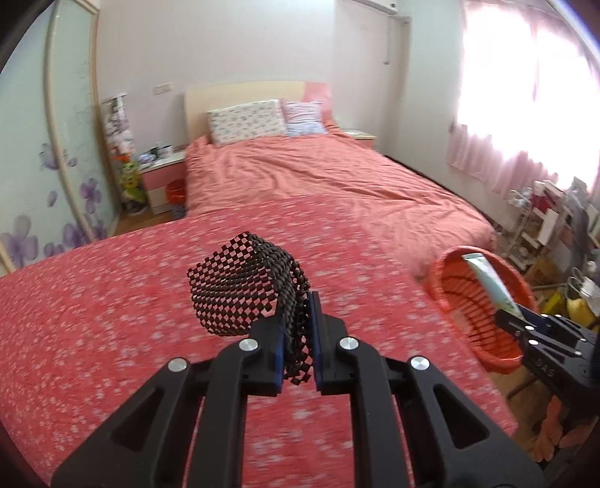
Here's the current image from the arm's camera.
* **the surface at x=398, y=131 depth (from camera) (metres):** 2.518
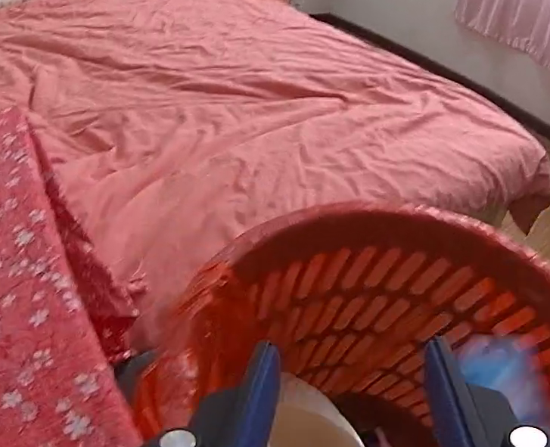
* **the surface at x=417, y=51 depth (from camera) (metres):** 2.451
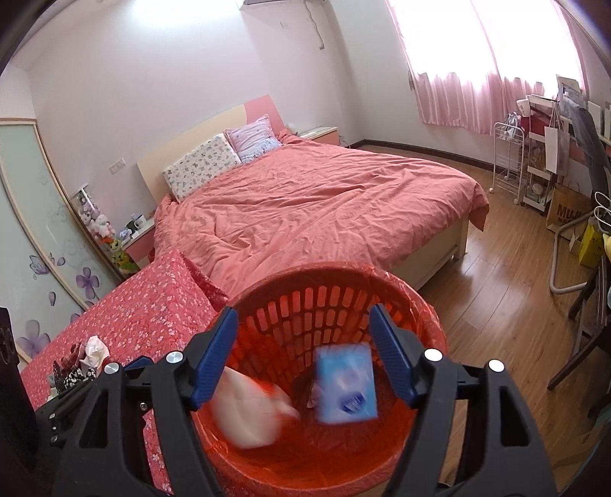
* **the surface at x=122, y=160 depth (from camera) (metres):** 1.551
